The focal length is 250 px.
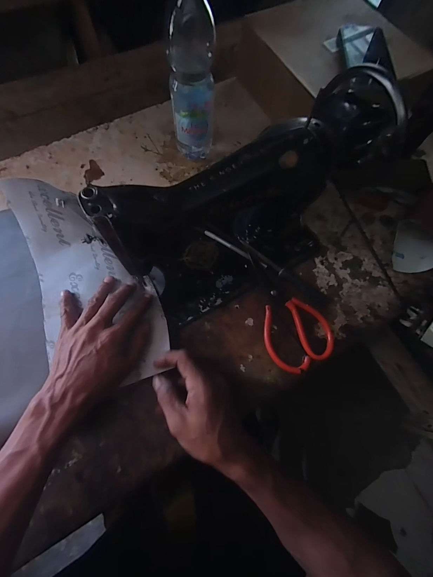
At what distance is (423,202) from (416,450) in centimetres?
112.6

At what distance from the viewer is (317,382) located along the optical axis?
1.102 metres

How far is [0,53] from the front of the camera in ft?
1.589

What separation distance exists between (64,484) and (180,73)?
558 millimetres

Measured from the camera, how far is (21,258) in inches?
14.90

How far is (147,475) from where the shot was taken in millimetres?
311

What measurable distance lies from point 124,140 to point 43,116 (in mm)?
243

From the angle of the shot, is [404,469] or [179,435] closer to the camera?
[179,435]

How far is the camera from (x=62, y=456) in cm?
31.7

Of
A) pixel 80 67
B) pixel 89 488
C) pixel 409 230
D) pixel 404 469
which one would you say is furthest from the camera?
pixel 404 469

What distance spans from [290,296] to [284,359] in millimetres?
96

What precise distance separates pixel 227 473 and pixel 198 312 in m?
0.203

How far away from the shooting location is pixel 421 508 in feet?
3.213

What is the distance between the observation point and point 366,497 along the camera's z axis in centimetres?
97.5

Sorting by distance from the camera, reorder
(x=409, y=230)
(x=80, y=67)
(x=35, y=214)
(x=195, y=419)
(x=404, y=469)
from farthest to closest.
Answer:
(x=404, y=469) > (x=80, y=67) > (x=409, y=230) > (x=35, y=214) > (x=195, y=419)

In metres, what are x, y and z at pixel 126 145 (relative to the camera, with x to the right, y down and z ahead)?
(-0.171, -0.273, 0.478)

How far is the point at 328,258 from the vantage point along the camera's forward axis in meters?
0.423

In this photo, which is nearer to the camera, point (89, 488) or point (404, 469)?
point (89, 488)

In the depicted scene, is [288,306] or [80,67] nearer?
[288,306]

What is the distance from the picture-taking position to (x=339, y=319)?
39.3cm

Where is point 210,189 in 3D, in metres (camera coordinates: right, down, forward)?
(-0.006, -0.102, 0.257)

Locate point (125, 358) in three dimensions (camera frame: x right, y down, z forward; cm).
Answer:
(-11.6, 9.0, 31.8)

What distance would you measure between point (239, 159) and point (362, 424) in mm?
1227
